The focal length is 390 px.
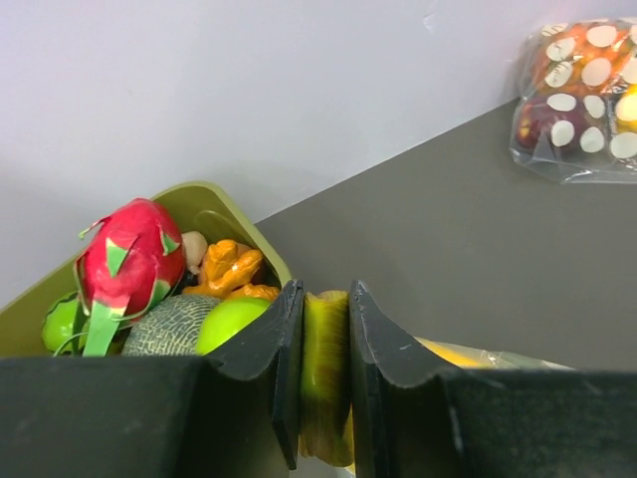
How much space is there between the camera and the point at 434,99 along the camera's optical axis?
1.771 ft

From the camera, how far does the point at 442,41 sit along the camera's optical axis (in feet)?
1.589

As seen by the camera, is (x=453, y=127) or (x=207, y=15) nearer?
(x=207, y=15)

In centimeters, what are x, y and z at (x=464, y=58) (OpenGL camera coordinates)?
(18.5, 23.9, -50.9)

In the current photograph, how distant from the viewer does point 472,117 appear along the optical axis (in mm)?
577

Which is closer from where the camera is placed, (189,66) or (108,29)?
(108,29)

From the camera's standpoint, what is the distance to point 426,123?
564mm

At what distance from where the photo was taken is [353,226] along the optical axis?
535 millimetres

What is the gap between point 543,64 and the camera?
467 mm

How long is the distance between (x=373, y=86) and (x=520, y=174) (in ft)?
0.716

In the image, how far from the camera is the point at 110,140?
458mm

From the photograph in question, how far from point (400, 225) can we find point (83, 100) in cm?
39.7

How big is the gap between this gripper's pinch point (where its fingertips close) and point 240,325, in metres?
0.160

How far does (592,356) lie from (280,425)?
0.387 meters

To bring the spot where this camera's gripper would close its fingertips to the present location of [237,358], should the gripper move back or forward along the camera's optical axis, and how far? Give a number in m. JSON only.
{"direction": "back", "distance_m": 0.073}

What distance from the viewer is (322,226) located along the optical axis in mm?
554

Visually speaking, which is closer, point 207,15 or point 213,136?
point 207,15

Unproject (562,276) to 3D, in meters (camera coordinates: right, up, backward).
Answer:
(0.247, -0.038, -0.398)

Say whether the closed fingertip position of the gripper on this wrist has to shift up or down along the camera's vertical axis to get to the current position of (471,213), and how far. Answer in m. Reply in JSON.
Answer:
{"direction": "up", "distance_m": 0.051}

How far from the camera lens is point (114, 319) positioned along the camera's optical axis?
34.7cm

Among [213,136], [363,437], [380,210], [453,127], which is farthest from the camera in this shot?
[453,127]

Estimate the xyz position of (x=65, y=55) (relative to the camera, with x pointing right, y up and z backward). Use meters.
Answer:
(-0.261, 0.186, -0.388)

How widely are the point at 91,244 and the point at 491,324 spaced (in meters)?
0.402

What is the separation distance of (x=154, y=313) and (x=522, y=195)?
1.410 feet

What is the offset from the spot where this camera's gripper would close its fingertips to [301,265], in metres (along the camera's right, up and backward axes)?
(-0.031, -0.016, -0.377)

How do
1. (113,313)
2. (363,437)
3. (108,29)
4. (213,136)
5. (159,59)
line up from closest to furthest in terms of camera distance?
(363,437) → (113,313) → (108,29) → (159,59) → (213,136)

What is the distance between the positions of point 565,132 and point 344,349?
1.453ft
